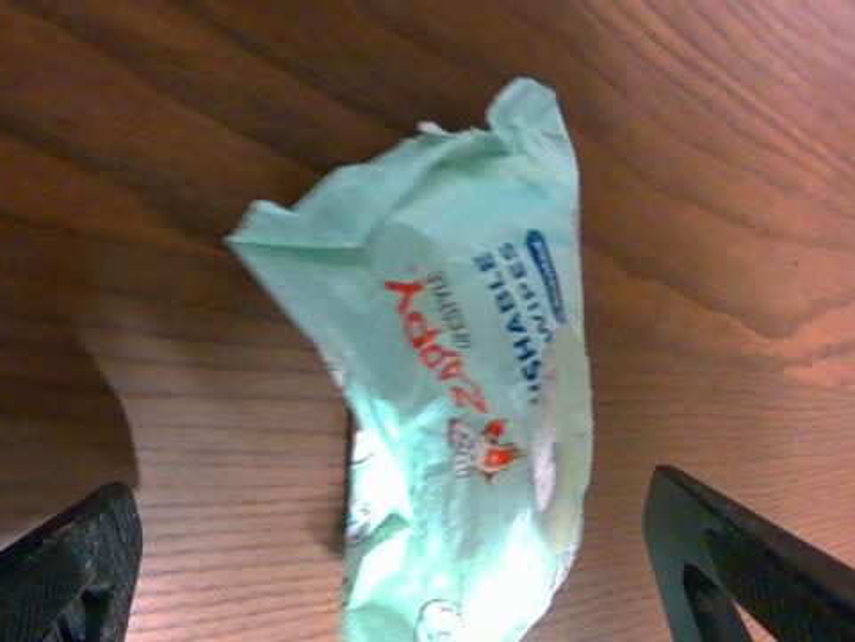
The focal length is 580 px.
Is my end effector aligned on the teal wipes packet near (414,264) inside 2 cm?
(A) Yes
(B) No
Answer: B
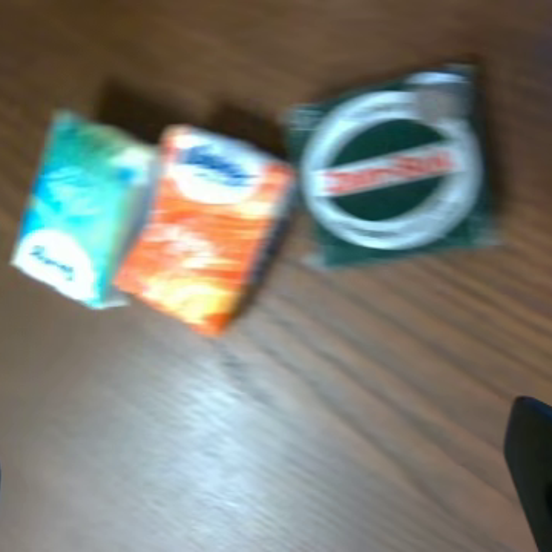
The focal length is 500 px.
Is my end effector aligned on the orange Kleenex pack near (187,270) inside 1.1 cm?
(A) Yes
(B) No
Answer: B
